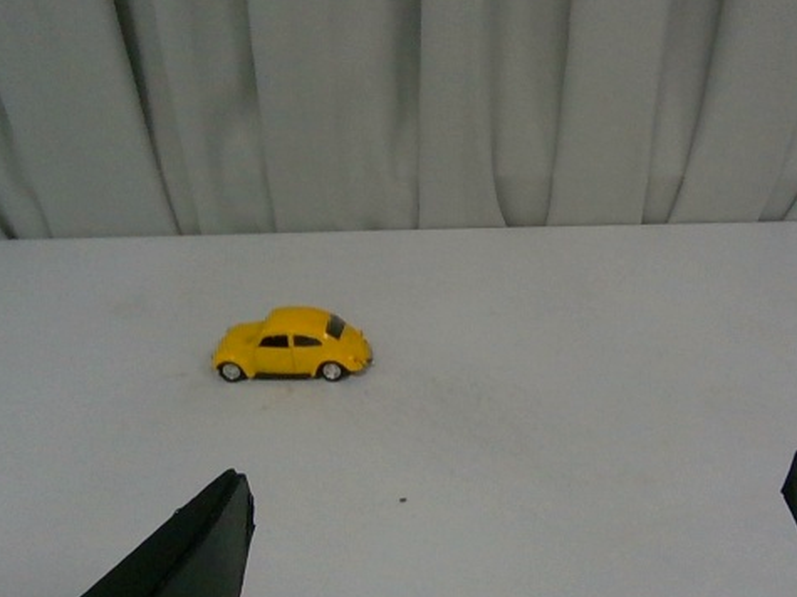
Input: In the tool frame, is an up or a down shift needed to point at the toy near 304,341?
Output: Move down.
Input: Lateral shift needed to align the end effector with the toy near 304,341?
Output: Roughly 11 cm left.
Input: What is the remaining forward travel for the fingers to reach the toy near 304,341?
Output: The toy near 304,341: 35 cm.
